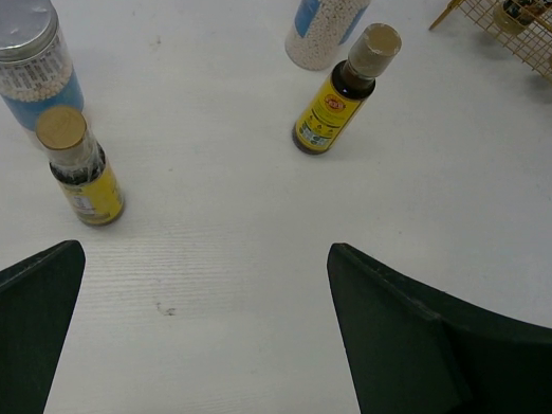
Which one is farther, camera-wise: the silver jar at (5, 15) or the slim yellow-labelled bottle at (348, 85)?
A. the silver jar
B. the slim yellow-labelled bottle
B
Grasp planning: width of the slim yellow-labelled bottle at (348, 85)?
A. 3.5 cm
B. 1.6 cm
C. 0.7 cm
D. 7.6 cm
A
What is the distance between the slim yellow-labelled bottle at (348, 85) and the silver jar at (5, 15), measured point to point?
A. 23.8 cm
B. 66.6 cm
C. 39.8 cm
A
